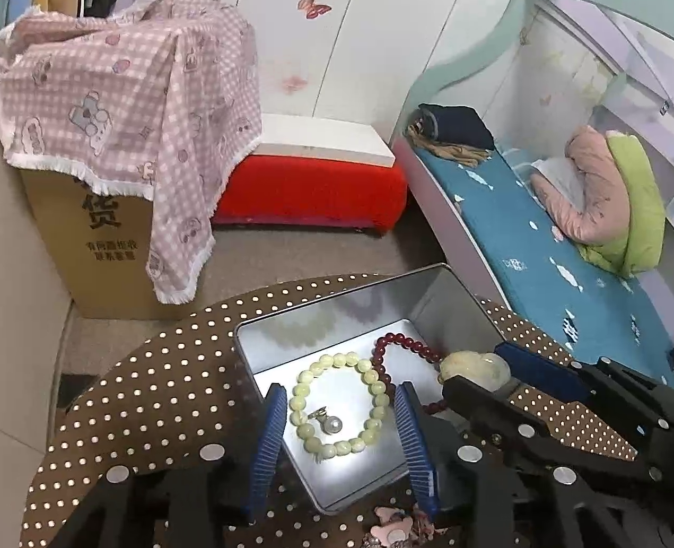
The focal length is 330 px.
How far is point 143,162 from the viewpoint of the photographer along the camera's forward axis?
508mm

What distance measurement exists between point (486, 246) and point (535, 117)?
3.655 feet

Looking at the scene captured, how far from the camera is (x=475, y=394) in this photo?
0.13m

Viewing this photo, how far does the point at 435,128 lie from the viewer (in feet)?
3.78

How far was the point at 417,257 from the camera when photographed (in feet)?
4.77

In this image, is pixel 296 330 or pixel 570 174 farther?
pixel 570 174

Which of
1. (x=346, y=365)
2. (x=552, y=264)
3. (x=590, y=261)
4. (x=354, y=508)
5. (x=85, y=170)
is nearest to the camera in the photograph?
(x=354, y=508)

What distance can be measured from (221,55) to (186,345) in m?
0.87

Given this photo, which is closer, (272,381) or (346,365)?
(272,381)

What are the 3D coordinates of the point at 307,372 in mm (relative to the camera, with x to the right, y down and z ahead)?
(-19, 62, 201)

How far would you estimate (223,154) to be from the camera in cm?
90.5

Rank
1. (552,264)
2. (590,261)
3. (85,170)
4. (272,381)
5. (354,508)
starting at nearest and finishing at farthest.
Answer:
(354,508) < (272,381) < (85,170) < (552,264) < (590,261)

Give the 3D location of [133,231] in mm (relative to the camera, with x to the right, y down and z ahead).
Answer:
(-496, -116, 690)

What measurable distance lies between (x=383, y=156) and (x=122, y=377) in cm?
117.3

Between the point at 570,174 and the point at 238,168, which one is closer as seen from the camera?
the point at 238,168

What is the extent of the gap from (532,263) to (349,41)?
1074 mm

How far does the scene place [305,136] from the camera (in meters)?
1.15

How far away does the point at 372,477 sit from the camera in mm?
170

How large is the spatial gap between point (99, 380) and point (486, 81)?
1699 mm

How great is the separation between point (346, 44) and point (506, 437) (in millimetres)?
1394

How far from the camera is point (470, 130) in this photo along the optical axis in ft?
3.91

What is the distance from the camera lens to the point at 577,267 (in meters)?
1.02

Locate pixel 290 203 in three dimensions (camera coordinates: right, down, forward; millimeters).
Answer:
(-174, -267, 1208)
